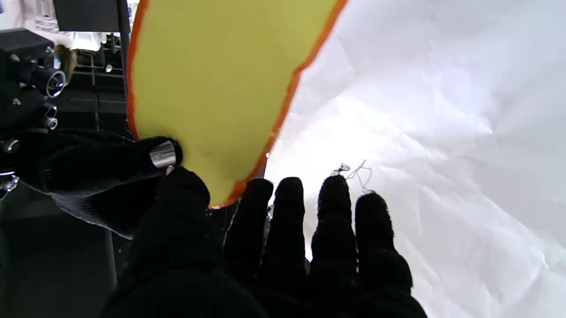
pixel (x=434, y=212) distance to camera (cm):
66.5
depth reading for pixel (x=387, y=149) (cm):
78.2
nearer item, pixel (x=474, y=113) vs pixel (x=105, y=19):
pixel (x=474, y=113)
